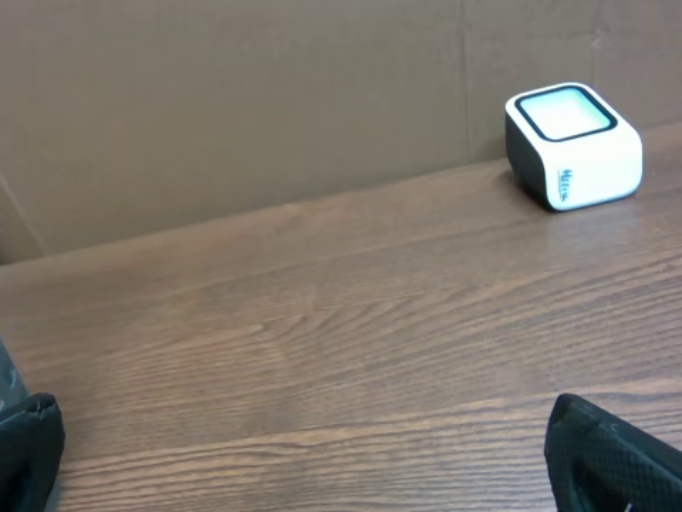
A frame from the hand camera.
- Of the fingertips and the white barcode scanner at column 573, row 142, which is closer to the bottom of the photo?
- The fingertips are closer to the bottom edge than the white barcode scanner at column 573, row 142.
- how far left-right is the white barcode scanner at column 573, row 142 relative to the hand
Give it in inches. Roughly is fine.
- It's 10in right.
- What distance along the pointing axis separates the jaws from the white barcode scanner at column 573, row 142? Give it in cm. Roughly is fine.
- Around 36cm to go.
